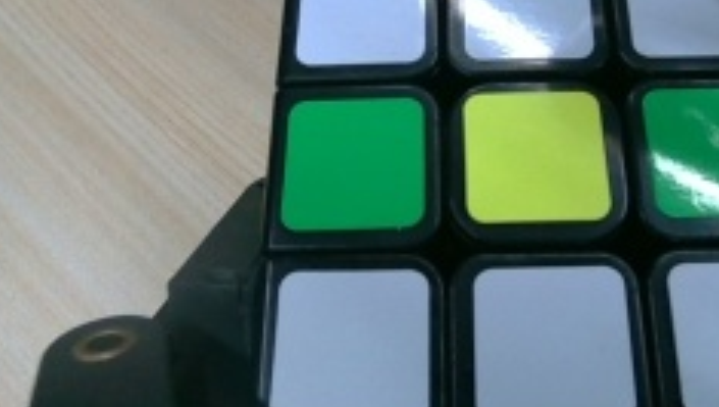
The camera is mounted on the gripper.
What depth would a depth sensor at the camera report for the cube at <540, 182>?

Approximately 72 mm.

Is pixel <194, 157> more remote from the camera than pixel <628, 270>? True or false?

True.

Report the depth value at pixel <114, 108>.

Approximately 180 mm.

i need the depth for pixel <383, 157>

Approximately 76 mm.

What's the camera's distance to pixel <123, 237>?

Approximately 167 mm.

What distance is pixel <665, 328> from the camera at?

Approximately 65 mm.

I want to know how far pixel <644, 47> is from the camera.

Approximately 75 mm.

